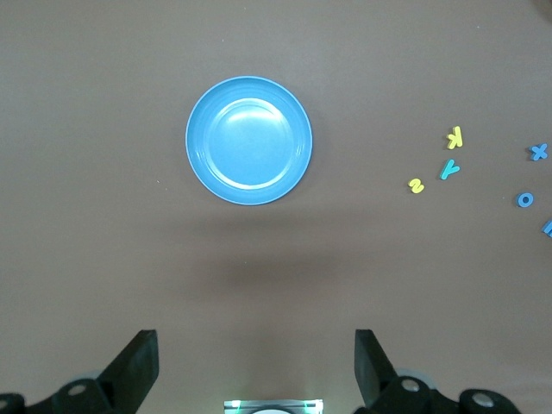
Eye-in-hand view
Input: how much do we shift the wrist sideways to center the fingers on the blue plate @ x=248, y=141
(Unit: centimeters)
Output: Left: 3.8 centimeters
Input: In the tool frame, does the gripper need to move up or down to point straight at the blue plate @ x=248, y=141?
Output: Up
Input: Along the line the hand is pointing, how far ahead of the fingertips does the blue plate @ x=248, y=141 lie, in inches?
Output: ~15.3 inches
